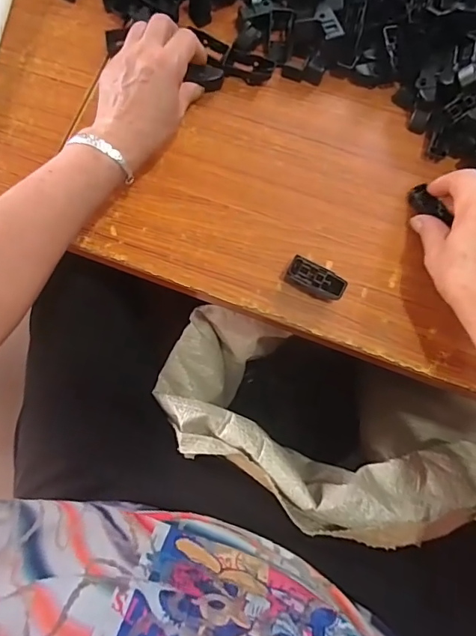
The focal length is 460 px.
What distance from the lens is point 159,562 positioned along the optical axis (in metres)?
0.36

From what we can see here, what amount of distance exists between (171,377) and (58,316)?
15.2 cm

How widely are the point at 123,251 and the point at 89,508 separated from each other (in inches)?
8.25

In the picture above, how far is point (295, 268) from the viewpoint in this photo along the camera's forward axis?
40.4 centimetres

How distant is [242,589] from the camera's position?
37.3 centimetres

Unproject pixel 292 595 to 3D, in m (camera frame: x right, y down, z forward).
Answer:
(0.037, 0.205, 0.384)

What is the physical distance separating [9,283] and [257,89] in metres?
0.31

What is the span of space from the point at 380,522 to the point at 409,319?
0.20 metres

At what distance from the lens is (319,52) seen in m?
0.44

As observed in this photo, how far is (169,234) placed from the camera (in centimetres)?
41.6

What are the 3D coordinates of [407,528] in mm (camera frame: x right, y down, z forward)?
(153, 190, 478)

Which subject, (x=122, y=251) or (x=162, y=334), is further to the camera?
(x=162, y=334)

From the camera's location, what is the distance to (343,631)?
0.35 m

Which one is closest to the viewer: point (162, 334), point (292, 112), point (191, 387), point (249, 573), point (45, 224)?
point (45, 224)

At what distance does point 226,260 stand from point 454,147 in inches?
9.31

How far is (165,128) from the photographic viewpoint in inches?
14.96

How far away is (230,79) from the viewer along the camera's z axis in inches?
17.65

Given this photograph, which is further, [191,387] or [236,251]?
[191,387]

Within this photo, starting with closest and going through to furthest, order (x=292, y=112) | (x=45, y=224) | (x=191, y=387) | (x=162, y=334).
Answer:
(x=45, y=224)
(x=292, y=112)
(x=191, y=387)
(x=162, y=334)

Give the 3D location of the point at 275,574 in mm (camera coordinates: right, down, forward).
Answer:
(26, 199, 400)

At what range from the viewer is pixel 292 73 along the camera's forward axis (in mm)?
447

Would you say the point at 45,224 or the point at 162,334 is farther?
the point at 162,334

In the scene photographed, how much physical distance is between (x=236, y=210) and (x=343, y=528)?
31.6cm
